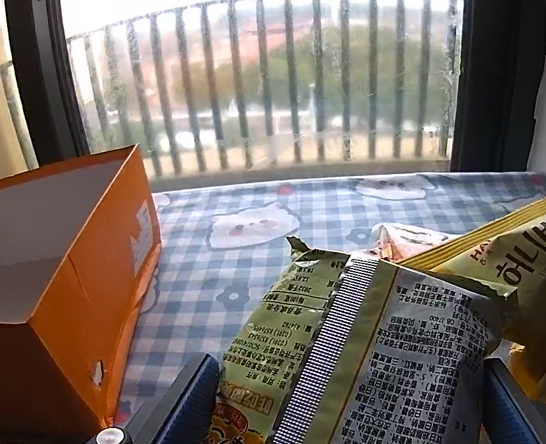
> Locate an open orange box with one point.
23,296
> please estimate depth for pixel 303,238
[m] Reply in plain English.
Pixel 303,238 appears at a camera distance of 0.403 meters.
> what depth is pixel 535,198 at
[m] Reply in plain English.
As far as I can tell, pixel 535,198 is 0.421 meters from the camera.
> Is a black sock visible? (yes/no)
no
